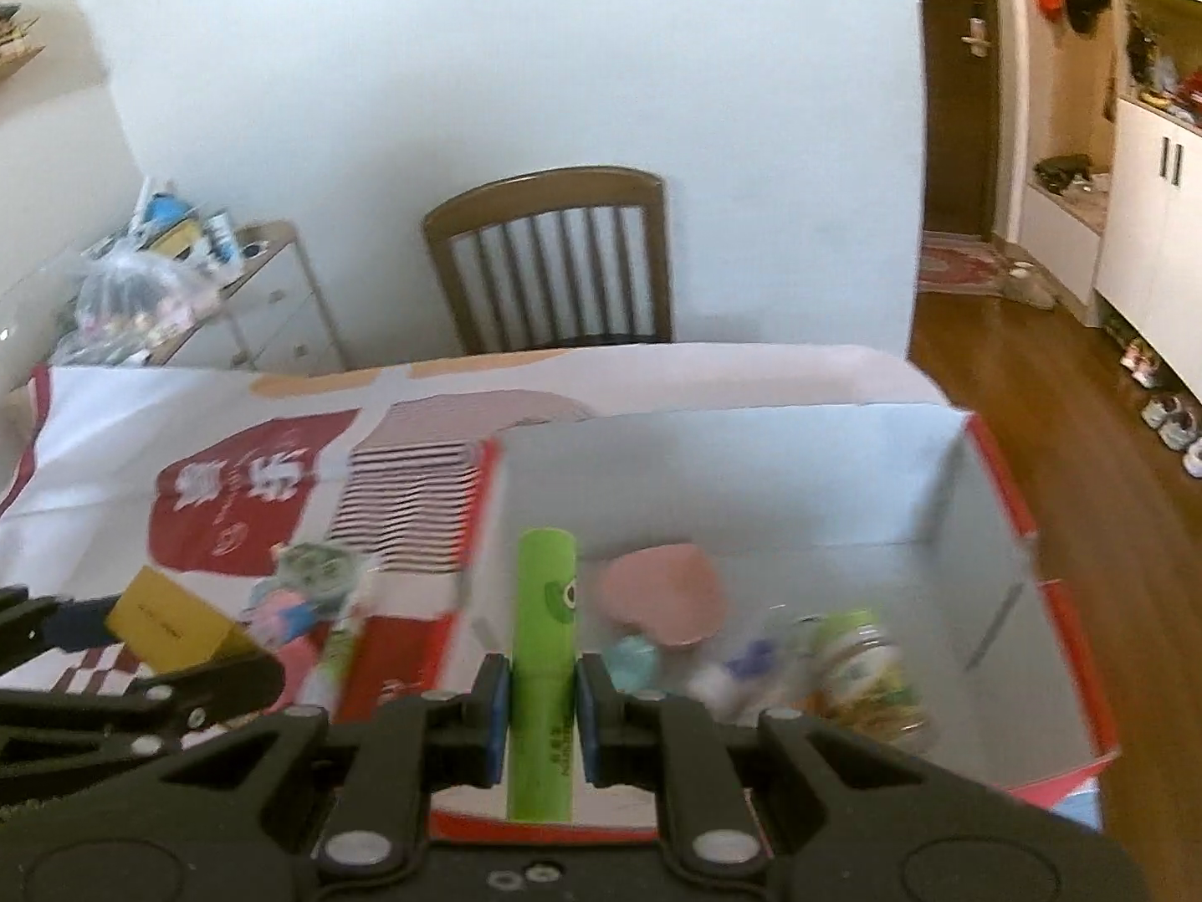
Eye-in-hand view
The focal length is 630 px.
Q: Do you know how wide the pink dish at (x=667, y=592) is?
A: About 0.067 meters
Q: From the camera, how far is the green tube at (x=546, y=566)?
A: About 0.141 meters
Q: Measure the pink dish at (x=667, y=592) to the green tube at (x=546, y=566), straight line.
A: About 0.220 meters
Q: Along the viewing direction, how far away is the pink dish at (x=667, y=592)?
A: About 0.347 meters
